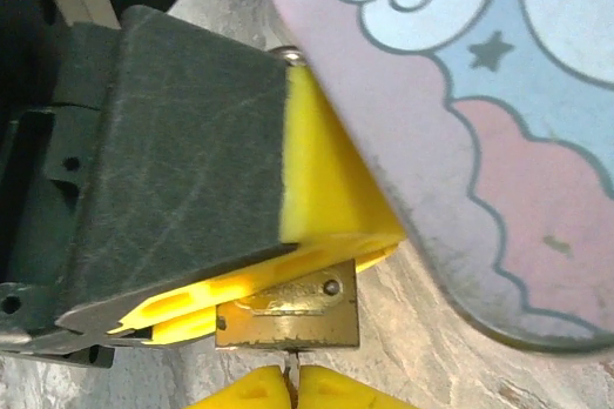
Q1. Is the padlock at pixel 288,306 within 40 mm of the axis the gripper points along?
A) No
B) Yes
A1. B)

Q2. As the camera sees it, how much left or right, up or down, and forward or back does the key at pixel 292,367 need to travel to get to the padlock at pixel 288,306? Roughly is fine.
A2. left: 1 mm, up: 12 mm, back: 1 mm

